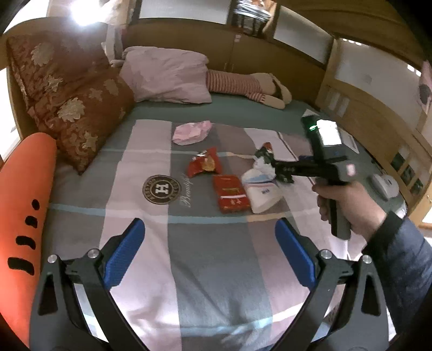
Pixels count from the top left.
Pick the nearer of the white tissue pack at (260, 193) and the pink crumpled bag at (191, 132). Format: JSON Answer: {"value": "white tissue pack"}
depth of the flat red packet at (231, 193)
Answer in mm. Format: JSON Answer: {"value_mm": 340}
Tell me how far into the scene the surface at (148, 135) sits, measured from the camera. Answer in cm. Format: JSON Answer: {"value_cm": 48.1}
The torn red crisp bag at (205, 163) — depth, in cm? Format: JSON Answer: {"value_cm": 39.2}
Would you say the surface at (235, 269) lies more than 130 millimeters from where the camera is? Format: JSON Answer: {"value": true}
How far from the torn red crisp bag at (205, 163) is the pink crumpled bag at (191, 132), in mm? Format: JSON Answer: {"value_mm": 120}
